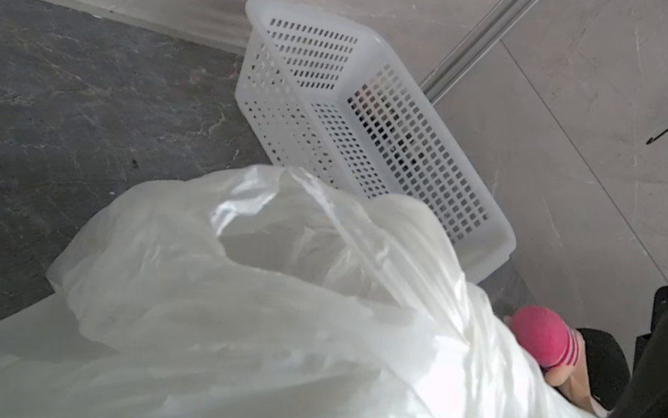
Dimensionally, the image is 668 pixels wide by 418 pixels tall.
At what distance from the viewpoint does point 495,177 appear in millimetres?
919

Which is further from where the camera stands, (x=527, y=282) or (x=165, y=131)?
(x=527, y=282)

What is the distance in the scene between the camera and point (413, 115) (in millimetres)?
679

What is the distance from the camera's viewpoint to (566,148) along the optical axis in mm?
828

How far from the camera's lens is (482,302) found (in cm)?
9.9

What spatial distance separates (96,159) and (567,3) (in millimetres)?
770

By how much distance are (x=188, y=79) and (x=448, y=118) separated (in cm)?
56.9

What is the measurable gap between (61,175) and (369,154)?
38.6cm

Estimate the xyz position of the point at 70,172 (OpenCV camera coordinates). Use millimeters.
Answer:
(-197, -27, 421)

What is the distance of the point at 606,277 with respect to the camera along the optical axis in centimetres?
78.5

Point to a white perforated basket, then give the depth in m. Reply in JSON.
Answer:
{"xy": [356, 130], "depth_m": 0.715}

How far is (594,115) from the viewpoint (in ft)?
2.609

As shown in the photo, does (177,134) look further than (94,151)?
Yes

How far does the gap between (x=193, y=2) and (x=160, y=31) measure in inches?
2.37

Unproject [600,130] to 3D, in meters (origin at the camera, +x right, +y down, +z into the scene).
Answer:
(0.453, -0.124, 0.789)

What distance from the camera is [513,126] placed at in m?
0.893

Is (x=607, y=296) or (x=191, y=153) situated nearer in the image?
(x=191, y=153)

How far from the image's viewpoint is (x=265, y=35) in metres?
0.514
